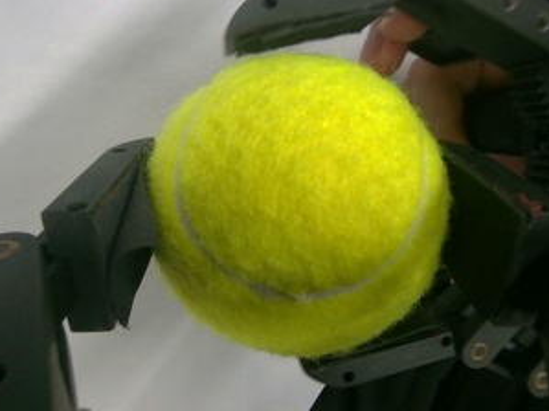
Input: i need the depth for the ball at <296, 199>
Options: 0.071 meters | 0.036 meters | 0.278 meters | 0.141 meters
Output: 0.071 meters
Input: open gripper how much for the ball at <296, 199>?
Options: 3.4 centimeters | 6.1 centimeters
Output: 6.1 centimeters
